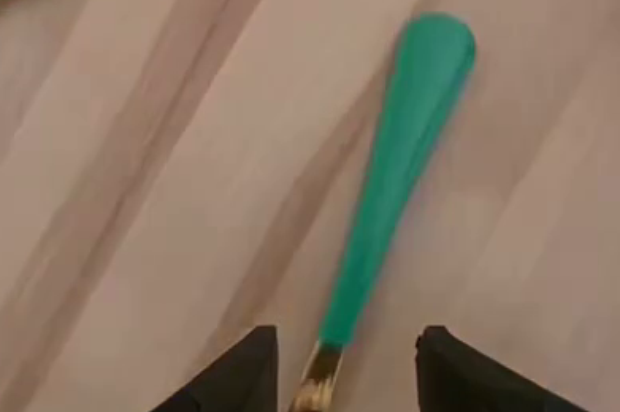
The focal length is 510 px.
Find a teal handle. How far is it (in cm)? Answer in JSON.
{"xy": [436, 54], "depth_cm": 14.0}
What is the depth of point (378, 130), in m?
0.14
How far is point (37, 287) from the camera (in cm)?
15.3
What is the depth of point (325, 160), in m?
0.15
